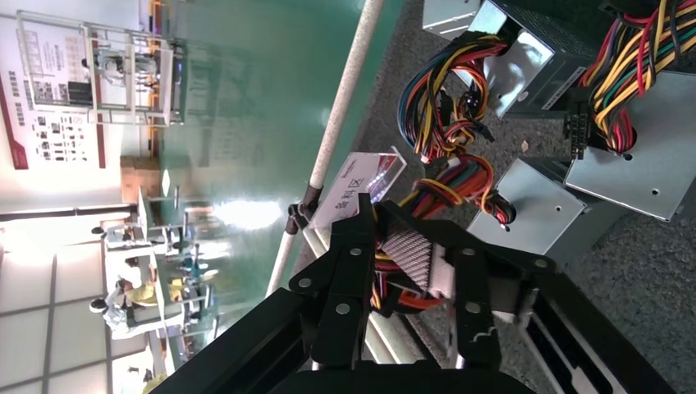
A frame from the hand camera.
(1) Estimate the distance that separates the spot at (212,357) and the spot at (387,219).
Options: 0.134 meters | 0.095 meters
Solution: 0.095 meters
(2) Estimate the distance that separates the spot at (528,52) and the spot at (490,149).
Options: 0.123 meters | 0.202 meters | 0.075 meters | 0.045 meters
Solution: 0.202 meters
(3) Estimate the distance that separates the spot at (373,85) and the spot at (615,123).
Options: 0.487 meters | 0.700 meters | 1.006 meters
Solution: 0.487 meters
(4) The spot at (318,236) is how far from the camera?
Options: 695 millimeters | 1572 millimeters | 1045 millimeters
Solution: 695 millimeters
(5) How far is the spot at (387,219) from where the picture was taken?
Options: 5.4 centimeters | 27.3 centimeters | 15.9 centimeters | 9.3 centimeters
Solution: 15.9 centimeters
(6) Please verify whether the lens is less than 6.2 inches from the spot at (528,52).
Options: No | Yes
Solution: No
